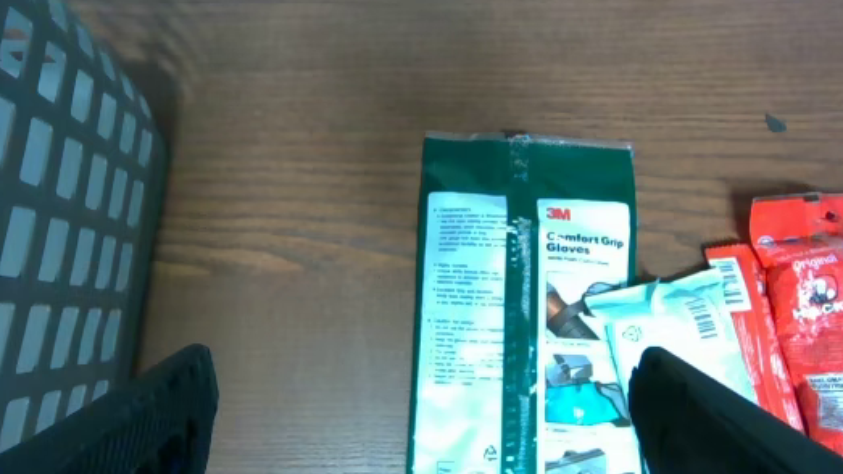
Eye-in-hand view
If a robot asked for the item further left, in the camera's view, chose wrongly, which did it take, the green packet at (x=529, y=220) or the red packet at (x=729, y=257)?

the red packet

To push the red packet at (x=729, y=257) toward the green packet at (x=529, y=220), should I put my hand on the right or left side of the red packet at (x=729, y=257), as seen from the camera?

right

